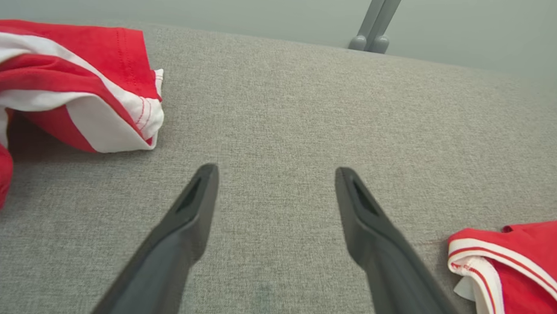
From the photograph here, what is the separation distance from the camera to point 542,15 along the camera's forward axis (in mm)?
645

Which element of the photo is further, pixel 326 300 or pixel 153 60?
pixel 153 60

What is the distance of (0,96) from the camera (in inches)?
5.21

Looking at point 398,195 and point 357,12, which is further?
point 357,12

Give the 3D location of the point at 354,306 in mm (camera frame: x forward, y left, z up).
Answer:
(180, -47, -91)

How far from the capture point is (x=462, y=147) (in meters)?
0.29

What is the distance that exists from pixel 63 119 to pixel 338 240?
186 mm

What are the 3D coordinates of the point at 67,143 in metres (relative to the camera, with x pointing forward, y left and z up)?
(0.182, 0.135, 0.009)

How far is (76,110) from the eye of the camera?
15.5cm

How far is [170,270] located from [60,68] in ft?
0.41

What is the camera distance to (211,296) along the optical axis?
0.17 metres

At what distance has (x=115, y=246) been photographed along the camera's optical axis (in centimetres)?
16.9

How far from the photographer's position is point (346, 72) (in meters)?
0.33

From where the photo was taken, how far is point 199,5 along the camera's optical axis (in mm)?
537

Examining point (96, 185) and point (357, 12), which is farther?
point (357, 12)

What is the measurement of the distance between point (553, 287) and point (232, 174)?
22.9 cm

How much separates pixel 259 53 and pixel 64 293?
0.27 metres
